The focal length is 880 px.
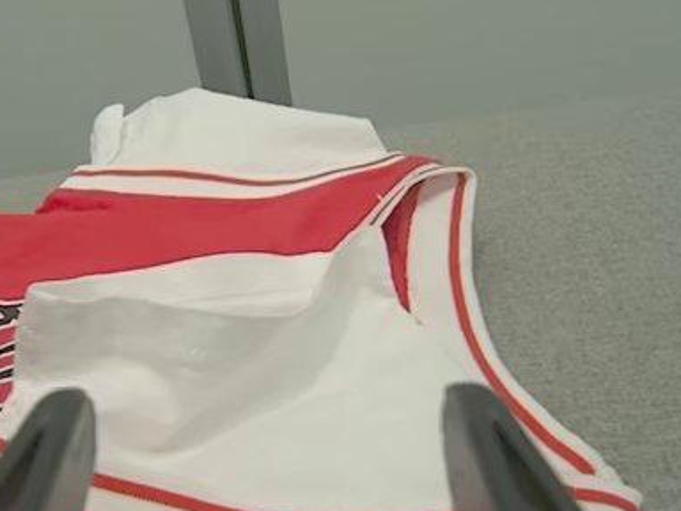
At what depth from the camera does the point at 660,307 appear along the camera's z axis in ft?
0.96

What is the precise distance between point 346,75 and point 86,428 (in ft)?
2.20

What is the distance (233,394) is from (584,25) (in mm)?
575

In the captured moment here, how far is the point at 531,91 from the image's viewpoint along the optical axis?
752mm

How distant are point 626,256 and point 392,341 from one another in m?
0.10

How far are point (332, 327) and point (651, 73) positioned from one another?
0.57 m

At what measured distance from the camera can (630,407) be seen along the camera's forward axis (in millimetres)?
254

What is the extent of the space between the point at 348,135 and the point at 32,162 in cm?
46.5

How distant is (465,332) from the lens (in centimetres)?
28.3

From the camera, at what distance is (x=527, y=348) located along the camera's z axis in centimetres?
28.1

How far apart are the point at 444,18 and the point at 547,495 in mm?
666

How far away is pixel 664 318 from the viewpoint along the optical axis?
28.8 centimetres

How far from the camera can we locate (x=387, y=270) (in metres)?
0.29

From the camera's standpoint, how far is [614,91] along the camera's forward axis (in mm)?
752

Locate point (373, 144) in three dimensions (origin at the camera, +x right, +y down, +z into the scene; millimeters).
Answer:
(14, -49, 407)

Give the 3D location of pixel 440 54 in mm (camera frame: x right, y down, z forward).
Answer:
(79, -160, 737)

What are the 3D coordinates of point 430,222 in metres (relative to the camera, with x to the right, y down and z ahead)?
(0.031, -0.011, 0.317)

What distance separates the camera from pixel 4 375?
28.5 centimetres
